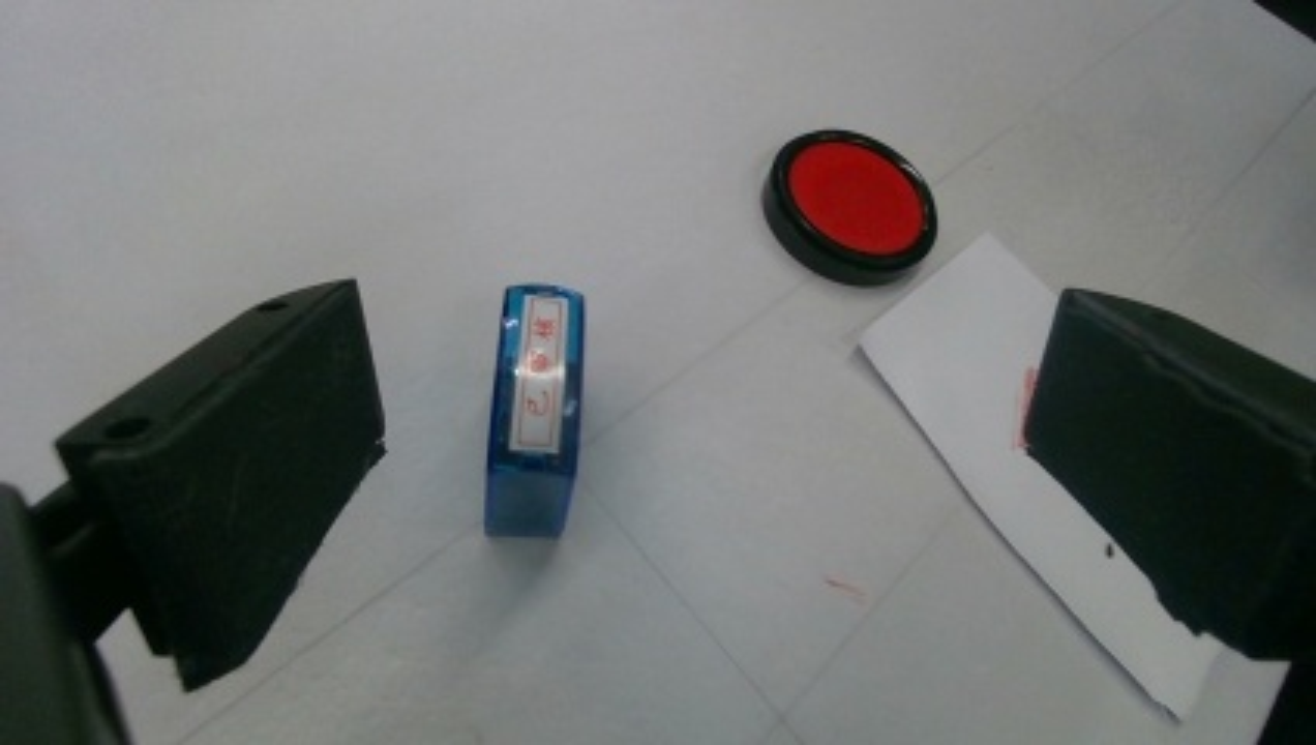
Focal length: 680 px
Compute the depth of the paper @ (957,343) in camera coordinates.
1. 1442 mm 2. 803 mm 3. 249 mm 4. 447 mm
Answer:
3. 249 mm
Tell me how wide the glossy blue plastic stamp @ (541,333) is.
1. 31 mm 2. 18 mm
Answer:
2. 18 mm
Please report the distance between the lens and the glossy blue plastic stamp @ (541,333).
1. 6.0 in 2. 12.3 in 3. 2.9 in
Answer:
1. 6.0 in
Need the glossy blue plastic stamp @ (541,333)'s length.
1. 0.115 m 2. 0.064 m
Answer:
2. 0.064 m
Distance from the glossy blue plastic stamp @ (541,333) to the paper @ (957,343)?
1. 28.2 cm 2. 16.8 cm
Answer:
2. 16.8 cm
